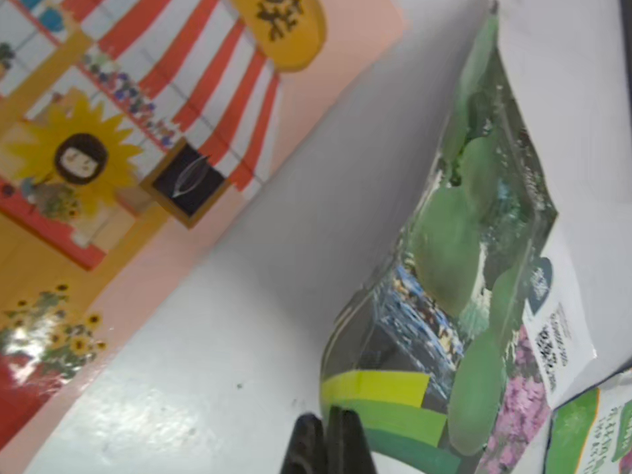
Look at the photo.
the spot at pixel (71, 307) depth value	11 centimetres.
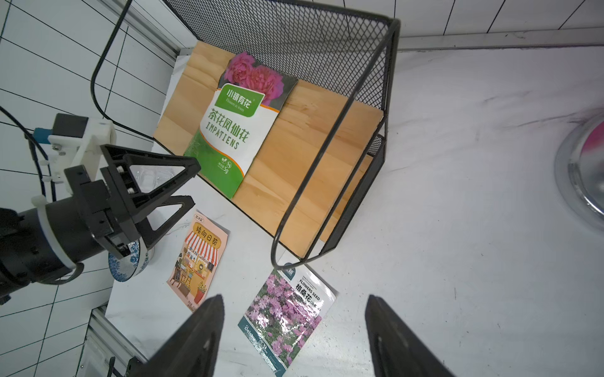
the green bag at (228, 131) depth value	26 centimetres.
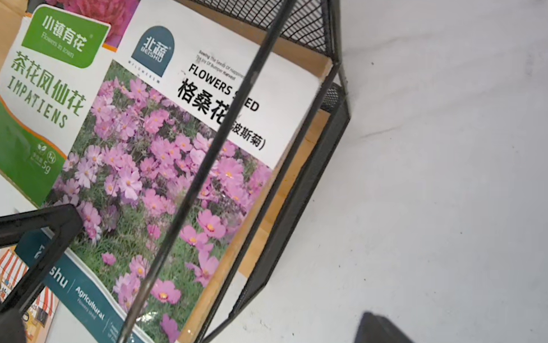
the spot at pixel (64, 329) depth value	40 centimetres.
